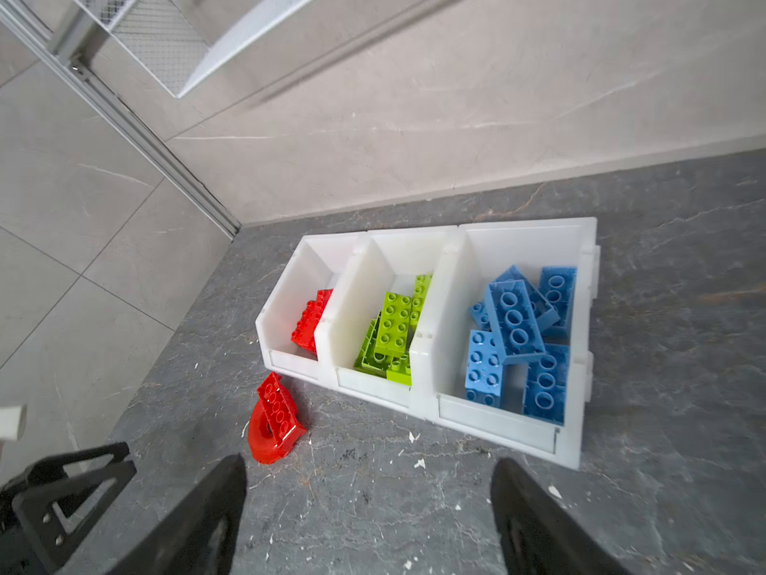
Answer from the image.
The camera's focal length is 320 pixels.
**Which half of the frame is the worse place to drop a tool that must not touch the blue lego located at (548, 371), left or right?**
right

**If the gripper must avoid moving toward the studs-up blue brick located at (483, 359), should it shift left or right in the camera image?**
left

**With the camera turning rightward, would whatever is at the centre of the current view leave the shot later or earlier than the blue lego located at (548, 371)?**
earlier

